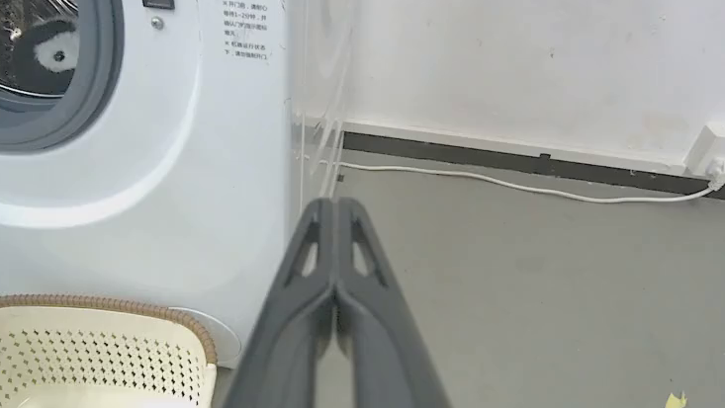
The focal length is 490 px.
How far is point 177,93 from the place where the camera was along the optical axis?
38.7 centimetres

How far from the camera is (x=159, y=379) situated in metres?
0.56

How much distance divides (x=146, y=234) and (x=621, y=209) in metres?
0.89

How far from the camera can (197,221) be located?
17.48 inches

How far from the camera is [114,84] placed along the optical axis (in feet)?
1.29

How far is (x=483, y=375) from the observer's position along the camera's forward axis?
68.2 centimetres

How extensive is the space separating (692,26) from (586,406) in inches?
24.96

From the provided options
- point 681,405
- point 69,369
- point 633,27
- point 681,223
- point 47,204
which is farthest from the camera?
point 681,223

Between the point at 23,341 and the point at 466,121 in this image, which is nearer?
the point at 23,341

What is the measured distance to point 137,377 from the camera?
555 mm

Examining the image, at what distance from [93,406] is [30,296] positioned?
0.16 m

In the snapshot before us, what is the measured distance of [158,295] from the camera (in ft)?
1.71

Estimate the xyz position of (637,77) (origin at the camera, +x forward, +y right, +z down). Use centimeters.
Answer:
(87.8, 47.6, -22.1)

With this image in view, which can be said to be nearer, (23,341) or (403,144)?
(23,341)

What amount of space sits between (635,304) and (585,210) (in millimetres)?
226

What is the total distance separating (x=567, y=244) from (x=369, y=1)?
55.1cm

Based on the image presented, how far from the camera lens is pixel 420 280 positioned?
796 millimetres

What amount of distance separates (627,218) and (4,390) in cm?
105.6

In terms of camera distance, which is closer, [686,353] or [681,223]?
[686,353]

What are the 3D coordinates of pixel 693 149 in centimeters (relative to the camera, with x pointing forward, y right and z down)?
(94.8, 62.1, -10.3)

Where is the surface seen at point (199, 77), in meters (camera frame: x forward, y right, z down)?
(0.357, -0.123, -0.096)

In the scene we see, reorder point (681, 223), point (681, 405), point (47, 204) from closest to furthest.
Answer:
point (47, 204), point (681, 405), point (681, 223)

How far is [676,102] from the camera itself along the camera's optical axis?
0.90 m
